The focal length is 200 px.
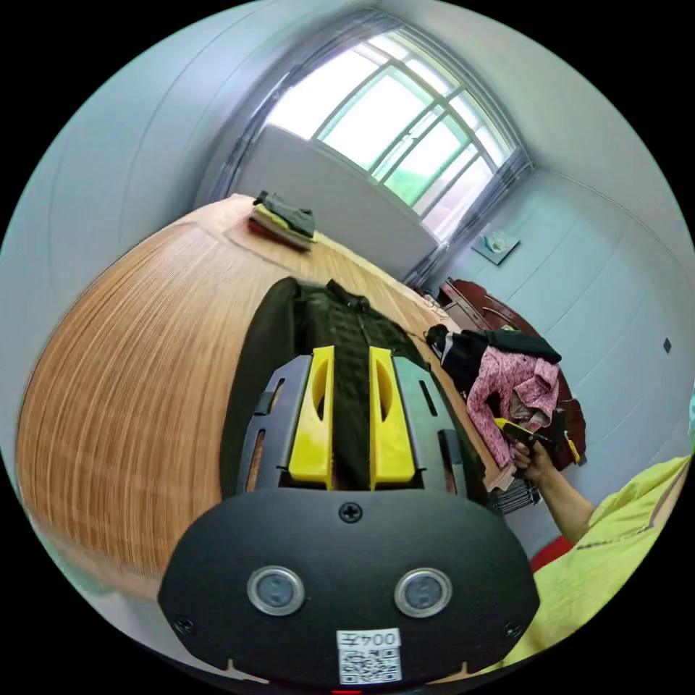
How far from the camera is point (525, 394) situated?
2.433 ft

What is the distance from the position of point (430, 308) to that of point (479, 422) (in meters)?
1.49

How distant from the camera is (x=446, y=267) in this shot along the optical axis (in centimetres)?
258.5

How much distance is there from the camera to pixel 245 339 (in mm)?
350

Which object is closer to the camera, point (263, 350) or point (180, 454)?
point (180, 454)

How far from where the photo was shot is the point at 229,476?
0.19 m

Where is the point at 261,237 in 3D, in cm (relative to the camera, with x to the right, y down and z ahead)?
(-36.4, -48.5, 72.4)

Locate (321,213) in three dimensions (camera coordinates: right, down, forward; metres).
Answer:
(-0.290, -1.447, 1.817)

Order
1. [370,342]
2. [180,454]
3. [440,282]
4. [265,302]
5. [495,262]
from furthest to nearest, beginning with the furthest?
[440,282], [495,262], [370,342], [265,302], [180,454]

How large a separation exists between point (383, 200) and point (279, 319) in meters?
2.24

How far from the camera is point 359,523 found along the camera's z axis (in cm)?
4.3

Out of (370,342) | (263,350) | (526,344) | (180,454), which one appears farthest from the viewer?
(526,344)

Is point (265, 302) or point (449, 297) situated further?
point (449, 297)

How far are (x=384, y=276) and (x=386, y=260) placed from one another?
0.96 metres

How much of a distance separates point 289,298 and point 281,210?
0.68 metres

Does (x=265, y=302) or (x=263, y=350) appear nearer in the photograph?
(x=263, y=350)

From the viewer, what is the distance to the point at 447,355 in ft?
3.40

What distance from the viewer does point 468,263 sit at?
2.30 meters

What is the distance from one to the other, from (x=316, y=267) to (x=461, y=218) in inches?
97.78

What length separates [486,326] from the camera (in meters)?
1.80

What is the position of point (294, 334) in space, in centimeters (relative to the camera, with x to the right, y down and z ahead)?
(-11.0, -4.0, 39.9)

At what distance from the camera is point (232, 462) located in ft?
0.67

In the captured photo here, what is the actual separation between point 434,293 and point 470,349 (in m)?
1.84
